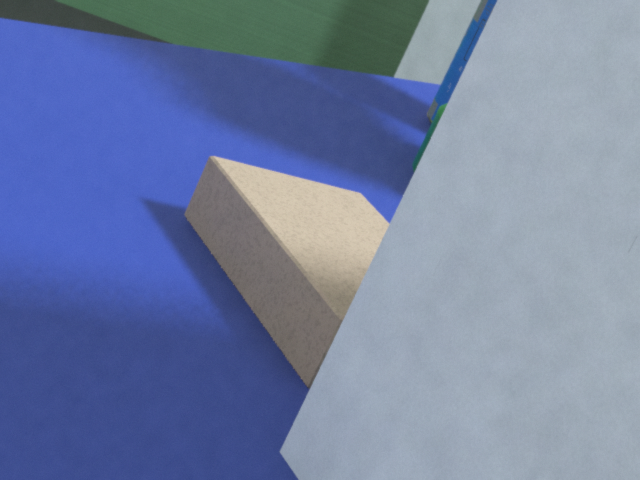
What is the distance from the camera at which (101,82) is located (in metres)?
0.576

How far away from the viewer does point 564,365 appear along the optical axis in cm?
28.3

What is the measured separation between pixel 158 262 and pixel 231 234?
2.7cm

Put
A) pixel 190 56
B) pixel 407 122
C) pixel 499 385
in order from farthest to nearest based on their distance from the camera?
1. pixel 407 122
2. pixel 190 56
3. pixel 499 385

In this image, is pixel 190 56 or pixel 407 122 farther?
pixel 407 122

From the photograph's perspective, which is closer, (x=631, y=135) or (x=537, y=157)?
(x=631, y=135)

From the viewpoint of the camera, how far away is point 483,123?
0.316 m

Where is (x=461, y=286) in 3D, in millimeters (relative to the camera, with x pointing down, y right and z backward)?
(10, 31, -312)

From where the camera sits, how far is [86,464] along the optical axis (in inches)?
12.41

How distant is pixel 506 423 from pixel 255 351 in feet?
0.413

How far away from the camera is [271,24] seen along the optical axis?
12.133ft

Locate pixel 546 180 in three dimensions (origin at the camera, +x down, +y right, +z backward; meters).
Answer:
(-0.012, 0.047, -0.296)

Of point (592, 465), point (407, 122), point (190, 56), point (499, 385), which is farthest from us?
point (407, 122)

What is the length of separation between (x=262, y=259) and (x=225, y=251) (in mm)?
23

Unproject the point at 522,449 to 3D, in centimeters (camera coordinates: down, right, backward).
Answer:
(4.2, 4.1, -28.8)

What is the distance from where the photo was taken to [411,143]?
70.0cm

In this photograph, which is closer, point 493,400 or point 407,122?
point 493,400

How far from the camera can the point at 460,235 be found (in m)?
0.315

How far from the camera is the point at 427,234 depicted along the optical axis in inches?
12.79

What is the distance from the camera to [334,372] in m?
0.345

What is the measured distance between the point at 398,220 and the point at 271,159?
0.815ft

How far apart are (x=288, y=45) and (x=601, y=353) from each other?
11.478 ft
